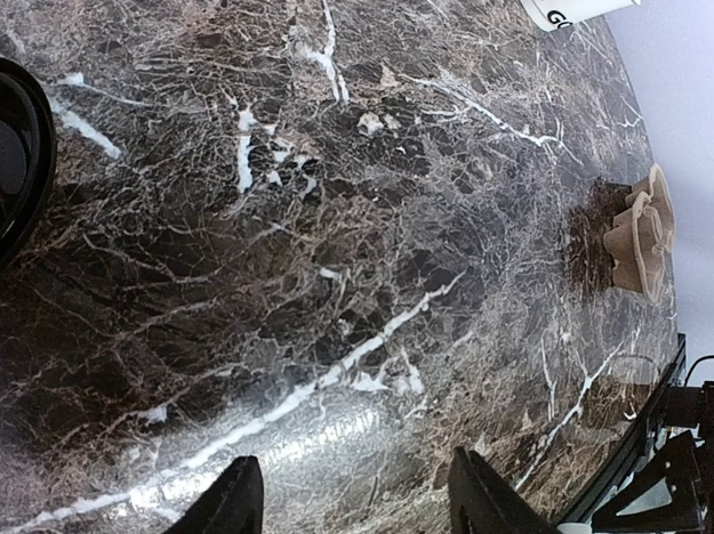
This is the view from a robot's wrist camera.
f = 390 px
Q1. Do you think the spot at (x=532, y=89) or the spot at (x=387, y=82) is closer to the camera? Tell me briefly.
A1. The spot at (x=387, y=82) is nearer.

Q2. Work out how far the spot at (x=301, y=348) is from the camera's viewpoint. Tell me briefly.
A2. Roughly 165 mm.

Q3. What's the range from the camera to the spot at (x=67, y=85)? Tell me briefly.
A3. It's roughly 117 mm from the lens.

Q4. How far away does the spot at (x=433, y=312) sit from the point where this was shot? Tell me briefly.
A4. Somewhere near 207 mm.

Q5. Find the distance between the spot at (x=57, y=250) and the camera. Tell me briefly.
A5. Roughly 115 mm from the viewpoint.

